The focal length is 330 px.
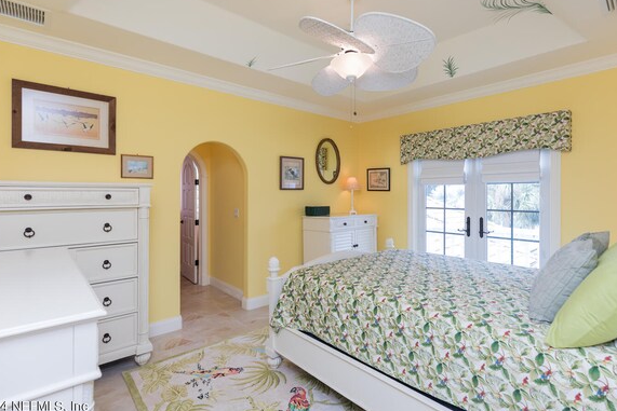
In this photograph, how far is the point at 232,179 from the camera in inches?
170

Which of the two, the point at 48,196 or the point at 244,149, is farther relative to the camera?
the point at 244,149

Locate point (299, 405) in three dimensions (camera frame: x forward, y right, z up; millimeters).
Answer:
(2167, -55, -1304)

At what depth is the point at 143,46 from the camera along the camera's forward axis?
9.11ft

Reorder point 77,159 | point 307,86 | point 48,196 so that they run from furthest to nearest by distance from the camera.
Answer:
point 307,86 → point 77,159 → point 48,196

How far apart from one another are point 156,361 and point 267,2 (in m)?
3.16

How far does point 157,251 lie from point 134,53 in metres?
1.86

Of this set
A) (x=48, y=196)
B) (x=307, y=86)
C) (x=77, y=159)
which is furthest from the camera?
(x=307, y=86)

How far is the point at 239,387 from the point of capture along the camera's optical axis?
2.36 m

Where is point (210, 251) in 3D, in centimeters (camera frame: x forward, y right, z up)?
(500, -150, -70)

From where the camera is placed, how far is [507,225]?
3.62 meters

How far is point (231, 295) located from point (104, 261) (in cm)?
219

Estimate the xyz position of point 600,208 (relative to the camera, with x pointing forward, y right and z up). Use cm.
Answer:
(301, 273, -3)

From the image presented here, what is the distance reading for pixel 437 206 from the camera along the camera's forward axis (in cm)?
426

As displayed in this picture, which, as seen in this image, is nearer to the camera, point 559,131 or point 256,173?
point 559,131

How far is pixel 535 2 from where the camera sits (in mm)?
2646

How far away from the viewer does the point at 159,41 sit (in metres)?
2.68

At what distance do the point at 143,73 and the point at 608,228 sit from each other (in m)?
4.58

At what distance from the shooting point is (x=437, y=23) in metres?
3.06

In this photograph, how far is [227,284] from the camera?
15.0ft

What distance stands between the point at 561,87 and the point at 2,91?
4906 millimetres

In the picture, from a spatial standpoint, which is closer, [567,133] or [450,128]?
[567,133]

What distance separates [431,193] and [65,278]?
4010 mm
